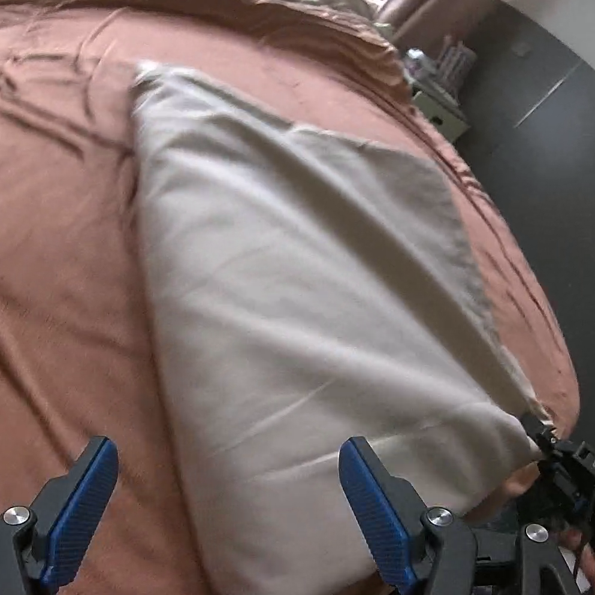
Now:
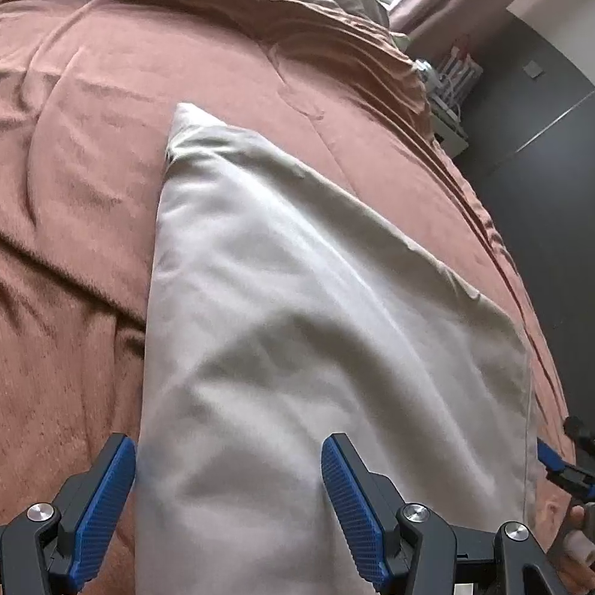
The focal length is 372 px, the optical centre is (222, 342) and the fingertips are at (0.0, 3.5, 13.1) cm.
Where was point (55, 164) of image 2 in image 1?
[105, 99]
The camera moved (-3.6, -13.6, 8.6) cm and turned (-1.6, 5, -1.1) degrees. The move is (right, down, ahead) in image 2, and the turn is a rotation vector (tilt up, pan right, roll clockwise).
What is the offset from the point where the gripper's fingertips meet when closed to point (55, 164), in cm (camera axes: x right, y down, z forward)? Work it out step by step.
Same point in image 1: (105, 99)
Lens distortion: too large to triangulate
Estimated depth ≈ 17.0 cm
Right of the camera ≈ -9.1 cm
Down from the camera ≈ -9.7 cm
From the fingertips = (right, down, depth) - fingertips = (-9.1, -9.7, 17.0) - (0.0, 3.5, 13.1) = (-9.1, -13.2, 3.9) cm
Is that point where the fingertips would close? no
